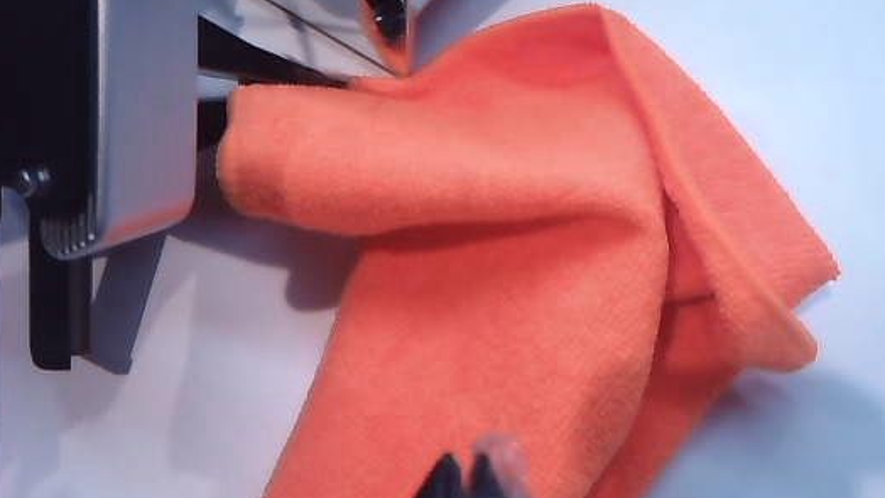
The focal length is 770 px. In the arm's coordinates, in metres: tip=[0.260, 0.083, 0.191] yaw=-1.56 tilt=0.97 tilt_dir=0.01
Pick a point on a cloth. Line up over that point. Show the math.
Cloth: at (497, 257)
Going straight down, the gripper lands at: (513, 496)
Offset right in the image: about -0.005 m
Offset up in the image: about 0.064 m
Image right, in the arm's axes = (cos(yaw), sin(yaw)) = (cos(-1.56), sin(-1.56)) = (0.011, -1.000)
Image up, in the arm's axes = (-sin(yaw), cos(yaw)) = (1.000, 0.011)
Move = offset right * image right + offset up * image up = -0.005 * (0.011, -1.000) + 0.064 * (1.000, 0.011) = (0.064, 0.006) m
Target = tip + move = (0.260, 0.083) + (0.064, 0.006) = (0.324, 0.089) m
Length of the move = sqrt(0.064^2 + 0.006^2) = 0.064 m
Lined up already (within 0.02 m)? 0.064 >= 0.02, so no
